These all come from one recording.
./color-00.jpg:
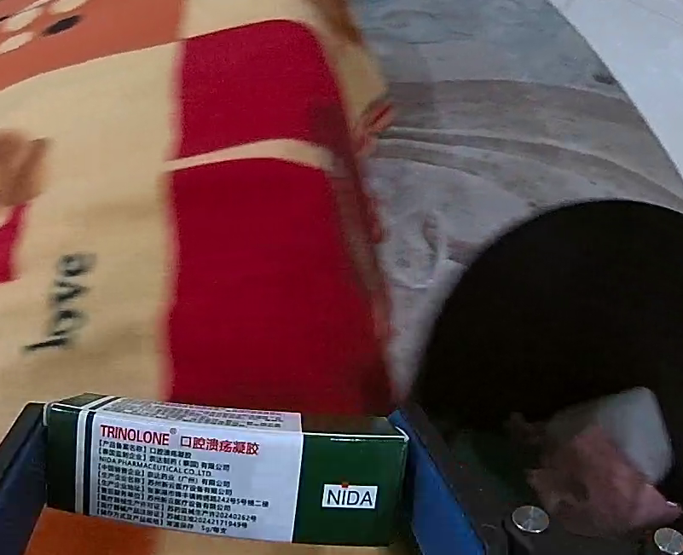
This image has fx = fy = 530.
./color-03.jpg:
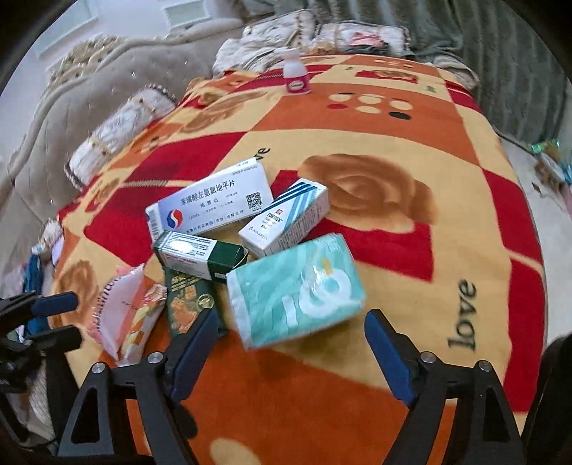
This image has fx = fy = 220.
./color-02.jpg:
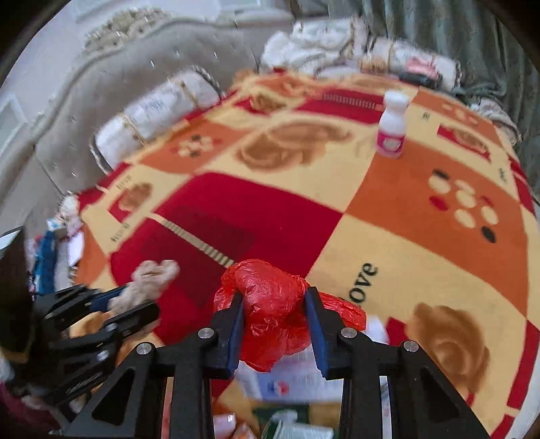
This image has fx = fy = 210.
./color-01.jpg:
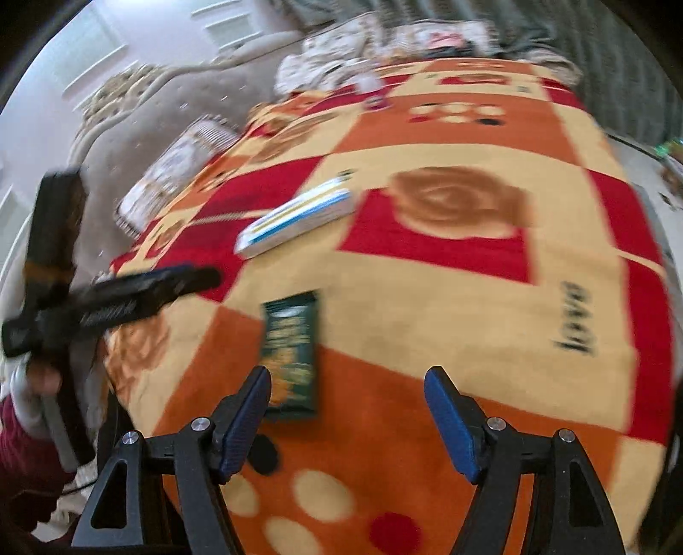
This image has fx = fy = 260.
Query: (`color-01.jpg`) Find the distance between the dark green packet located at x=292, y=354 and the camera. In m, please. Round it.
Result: About 0.17 m from the camera.
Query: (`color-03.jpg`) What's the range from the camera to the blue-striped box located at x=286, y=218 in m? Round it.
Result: About 0.15 m.
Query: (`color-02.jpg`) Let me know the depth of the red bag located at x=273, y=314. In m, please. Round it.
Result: About 0.09 m.
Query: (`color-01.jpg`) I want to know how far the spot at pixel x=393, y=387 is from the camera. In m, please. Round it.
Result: I'd say 0.15 m.
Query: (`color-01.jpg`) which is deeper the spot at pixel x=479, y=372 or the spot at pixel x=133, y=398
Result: The spot at pixel x=133, y=398 lies farther out.
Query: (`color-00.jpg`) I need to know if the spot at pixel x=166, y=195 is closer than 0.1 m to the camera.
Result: no
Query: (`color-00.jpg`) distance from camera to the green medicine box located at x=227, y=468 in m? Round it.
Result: Approximately 0.09 m.
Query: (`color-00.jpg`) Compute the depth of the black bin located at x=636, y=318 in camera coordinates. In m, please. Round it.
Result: 0.25 m.
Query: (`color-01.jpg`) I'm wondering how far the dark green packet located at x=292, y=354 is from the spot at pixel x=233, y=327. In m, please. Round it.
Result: It comes to 0.09 m.
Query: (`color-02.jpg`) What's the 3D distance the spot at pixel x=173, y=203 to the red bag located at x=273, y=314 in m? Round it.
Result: Straight line: 0.31 m.
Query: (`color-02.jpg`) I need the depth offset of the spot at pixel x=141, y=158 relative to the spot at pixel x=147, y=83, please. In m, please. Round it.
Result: That's about -0.14 m.
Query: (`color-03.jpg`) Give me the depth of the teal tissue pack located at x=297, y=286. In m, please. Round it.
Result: About 0.12 m.
